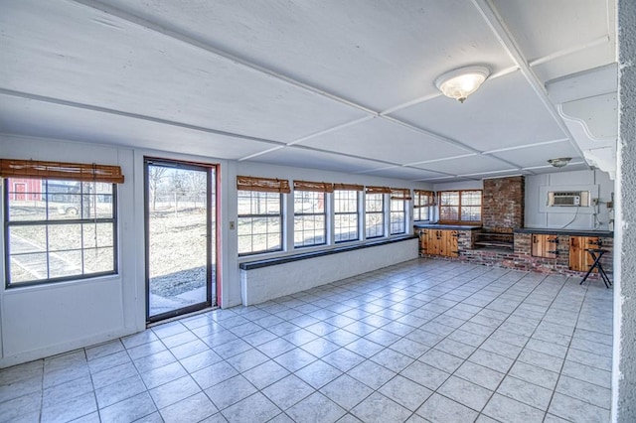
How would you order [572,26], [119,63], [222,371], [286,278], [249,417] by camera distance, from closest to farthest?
[572,26] < [119,63] < [249,417] < [222,371] < [286,278]

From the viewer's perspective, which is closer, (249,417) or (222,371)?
(249,417)

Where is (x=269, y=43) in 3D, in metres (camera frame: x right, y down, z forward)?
(-0.23, -0.82, 1.38)

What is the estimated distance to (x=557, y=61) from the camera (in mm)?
1541

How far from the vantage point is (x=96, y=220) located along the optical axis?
135 inches

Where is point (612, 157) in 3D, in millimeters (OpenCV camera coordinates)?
(2573, -473, 2477)

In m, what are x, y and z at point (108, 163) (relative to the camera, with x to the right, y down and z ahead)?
(-2.50, -0.58, 3.39)

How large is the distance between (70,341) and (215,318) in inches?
62.1

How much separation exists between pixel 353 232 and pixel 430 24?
5.74m

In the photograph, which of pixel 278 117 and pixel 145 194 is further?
pixel 145 194

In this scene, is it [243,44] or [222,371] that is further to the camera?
[222,371]

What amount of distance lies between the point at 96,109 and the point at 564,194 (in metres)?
8.89

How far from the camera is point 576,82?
1517mm

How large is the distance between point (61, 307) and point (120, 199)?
1334 mm

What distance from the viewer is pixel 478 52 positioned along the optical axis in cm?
146

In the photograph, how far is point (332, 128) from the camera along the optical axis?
9.18ft

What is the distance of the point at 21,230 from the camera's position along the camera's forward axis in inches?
117

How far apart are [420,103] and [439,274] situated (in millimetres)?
5174

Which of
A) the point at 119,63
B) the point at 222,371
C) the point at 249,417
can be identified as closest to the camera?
the point at 119,63

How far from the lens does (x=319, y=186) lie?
18.9 ft

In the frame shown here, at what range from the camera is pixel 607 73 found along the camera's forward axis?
1.40 meters

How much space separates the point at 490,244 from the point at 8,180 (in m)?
9.17

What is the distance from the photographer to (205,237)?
4.43 metres
